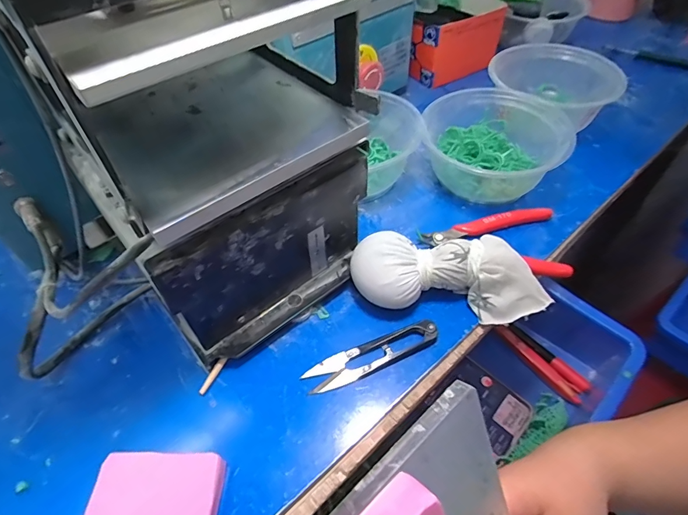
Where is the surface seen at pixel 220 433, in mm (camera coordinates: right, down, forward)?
(-83, 118, 274)

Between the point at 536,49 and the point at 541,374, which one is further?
the point at 536,49

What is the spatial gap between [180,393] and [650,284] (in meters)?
1.06

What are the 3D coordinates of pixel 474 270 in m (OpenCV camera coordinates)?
(0.098, 0.009, 0.306)

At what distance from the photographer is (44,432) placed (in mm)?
277

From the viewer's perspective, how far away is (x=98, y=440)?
0.27 metres

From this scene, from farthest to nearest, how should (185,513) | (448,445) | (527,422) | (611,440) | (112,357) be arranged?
(527,422), (112,357), (611,440), (185,513), (448,445)

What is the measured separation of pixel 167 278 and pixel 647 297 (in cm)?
111.3

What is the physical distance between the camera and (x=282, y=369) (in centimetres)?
30.0

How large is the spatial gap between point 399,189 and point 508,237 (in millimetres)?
116

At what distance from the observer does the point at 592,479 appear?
0.24 metres

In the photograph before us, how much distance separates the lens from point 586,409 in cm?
40.5

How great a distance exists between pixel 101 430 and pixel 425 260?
257 millimetres

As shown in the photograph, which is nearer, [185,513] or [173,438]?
[185,513]

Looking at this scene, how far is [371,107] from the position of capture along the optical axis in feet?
0.79

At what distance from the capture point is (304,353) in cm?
30.7

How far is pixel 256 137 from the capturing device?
0.767ft

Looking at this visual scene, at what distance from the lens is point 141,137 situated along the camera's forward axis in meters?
0.24

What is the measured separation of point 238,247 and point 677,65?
2.101 feet

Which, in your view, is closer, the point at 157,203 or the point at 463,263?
the point at 157,203

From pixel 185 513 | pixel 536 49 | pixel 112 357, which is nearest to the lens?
pixel 185 513

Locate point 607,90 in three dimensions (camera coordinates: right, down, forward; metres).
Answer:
(0.285, -0.182, 0.442)

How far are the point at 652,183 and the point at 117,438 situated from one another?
96.6 centimetres
